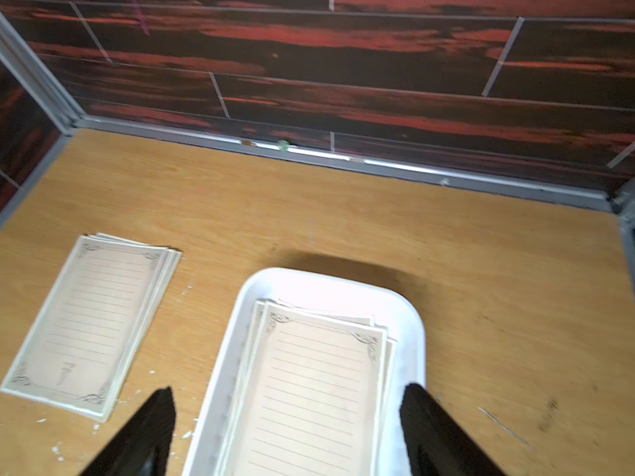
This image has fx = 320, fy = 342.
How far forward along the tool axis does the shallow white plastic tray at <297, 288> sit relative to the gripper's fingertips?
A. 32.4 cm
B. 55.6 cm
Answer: A
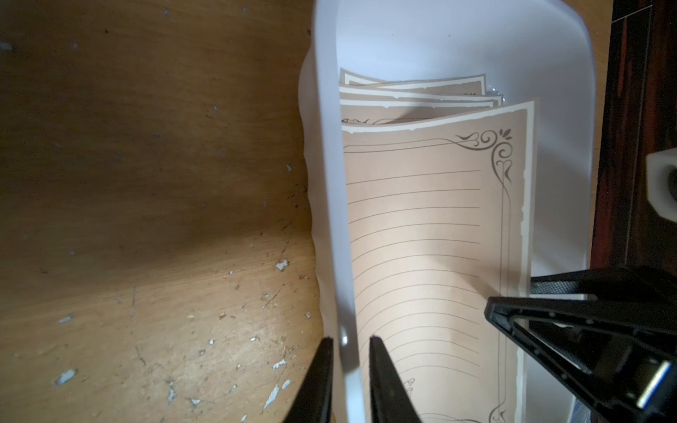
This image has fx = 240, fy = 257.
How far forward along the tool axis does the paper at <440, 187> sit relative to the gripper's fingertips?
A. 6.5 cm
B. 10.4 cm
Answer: B
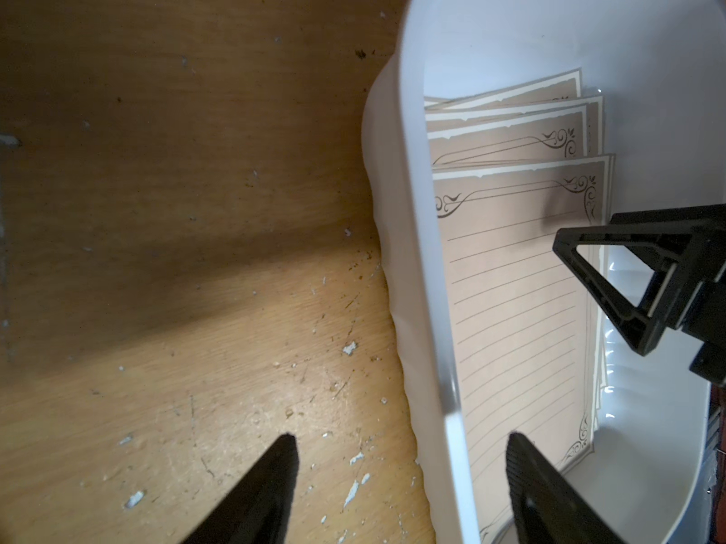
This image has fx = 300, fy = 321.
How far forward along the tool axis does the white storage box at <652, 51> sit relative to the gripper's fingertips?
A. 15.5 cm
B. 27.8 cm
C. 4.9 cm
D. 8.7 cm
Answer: A
